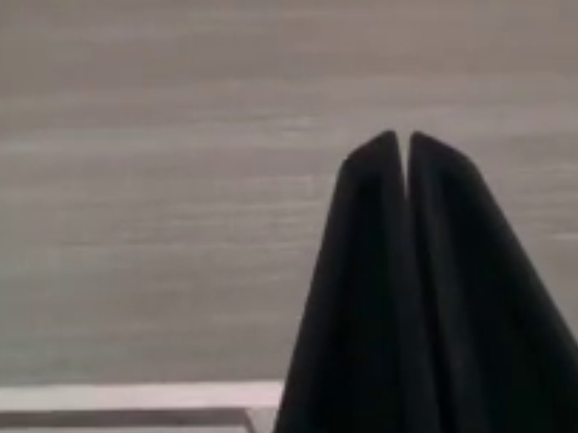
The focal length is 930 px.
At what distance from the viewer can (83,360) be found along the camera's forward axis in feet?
1.310

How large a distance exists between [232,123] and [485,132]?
122 mm

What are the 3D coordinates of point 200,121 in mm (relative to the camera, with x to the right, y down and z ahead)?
(-42, -47, 459)

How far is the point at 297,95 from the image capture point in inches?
18.17

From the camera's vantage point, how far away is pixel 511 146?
43.2 cm

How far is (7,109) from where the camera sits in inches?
18.73

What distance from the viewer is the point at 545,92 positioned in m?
0.445

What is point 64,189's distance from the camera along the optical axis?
0.446 m

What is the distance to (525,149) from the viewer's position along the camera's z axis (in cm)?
43.1

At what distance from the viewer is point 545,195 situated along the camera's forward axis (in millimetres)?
418

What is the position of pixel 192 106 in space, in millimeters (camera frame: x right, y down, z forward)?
(-47, -55, 464)

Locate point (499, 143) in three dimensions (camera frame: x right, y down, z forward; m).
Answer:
(0.099, -0.034, 0.434)

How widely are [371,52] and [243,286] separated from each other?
0.465 ft

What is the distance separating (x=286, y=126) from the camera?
1.483 feet
